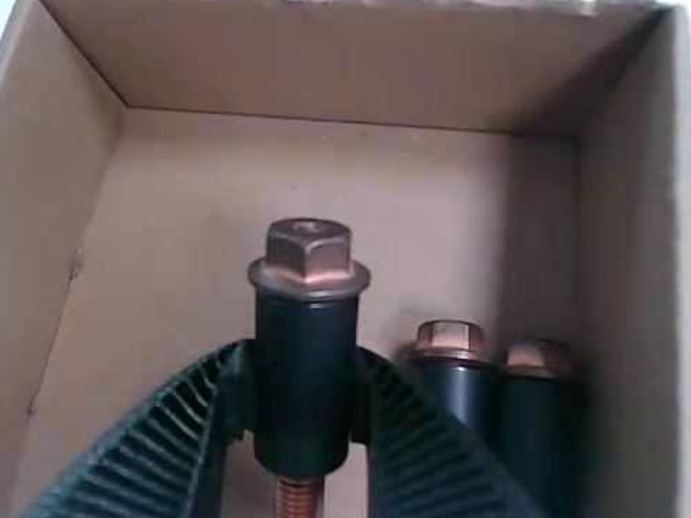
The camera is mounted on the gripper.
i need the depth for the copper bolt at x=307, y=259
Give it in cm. 11.2 centimetres.
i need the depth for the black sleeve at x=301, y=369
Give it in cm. 11.9 centimetres.
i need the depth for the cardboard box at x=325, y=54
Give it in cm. 16.8 centimetres.
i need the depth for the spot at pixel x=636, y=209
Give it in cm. 13.8 centimetres.
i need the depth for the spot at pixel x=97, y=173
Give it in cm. 19.8 centimetres.
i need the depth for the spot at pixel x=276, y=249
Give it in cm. 11.7 centimetres.
